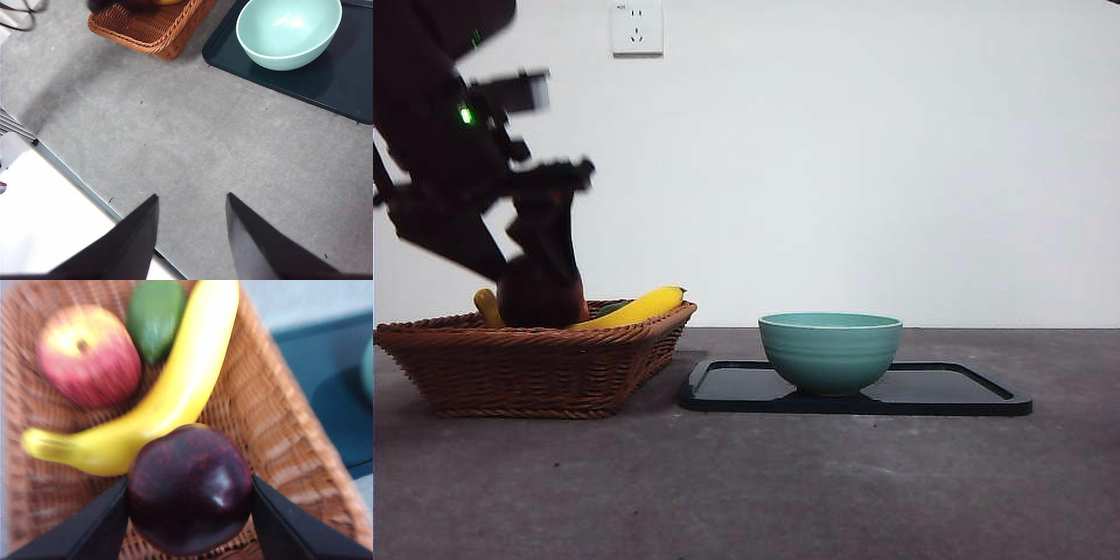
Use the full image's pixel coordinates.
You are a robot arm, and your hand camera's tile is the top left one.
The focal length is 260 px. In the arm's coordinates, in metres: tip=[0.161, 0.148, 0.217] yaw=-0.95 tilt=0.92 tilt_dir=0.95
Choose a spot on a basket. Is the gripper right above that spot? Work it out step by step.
Basket: pixel (152, 26)
Going straight down, the gripper lands at: (261, 245)
Error right in the picture ≈ -0.146 m
Error up in the picture ≈ 0.369 m
Picture right, in the arm's axes = (cos(yaw), sin(yaw)) = (cos(-0.95), sin(-0.95)) = (0.582, -0.813)
Picture up, in the arm's axes = (-sin(yaw), cos(yaw)) = (0.813, 0.582)
Move = error right × picture right + error up × picture up = -0.146 × (0.582, -0.813) + 0.369 × (0.813, 0.582) = (0.215, 0.333) m
New position = tip + move = (0.161, 0.148) + (0.215, 0.333) = (0.376, 0.481) m
Distance to move = √(0.215² + 0.333²) = 0.396 m
Lined up (within 0.02 m)? 0.396 ≥ 0.02, so no
